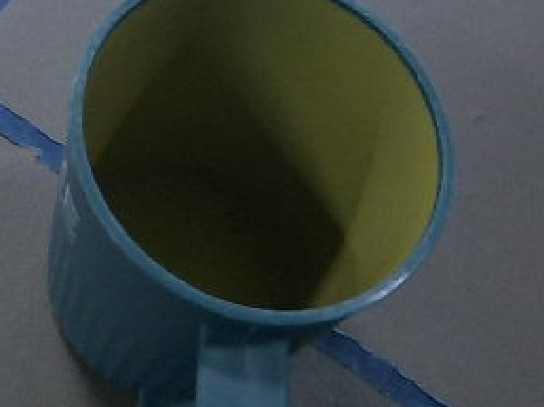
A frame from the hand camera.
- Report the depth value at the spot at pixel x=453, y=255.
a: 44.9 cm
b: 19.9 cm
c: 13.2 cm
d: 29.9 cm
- d
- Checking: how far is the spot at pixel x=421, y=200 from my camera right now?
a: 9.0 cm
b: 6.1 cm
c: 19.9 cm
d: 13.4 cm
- c
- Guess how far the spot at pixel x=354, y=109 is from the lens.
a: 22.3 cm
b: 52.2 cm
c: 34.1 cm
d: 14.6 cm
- a
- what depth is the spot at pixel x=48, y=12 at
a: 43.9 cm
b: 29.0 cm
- b
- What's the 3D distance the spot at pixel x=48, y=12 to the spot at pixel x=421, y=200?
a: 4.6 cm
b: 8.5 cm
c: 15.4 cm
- c
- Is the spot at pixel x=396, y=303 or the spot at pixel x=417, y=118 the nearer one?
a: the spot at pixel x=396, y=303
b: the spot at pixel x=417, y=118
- b
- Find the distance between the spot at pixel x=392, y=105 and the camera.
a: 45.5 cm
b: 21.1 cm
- b
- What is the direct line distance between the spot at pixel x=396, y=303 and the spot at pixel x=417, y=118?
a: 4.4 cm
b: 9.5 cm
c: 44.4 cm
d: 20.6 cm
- b
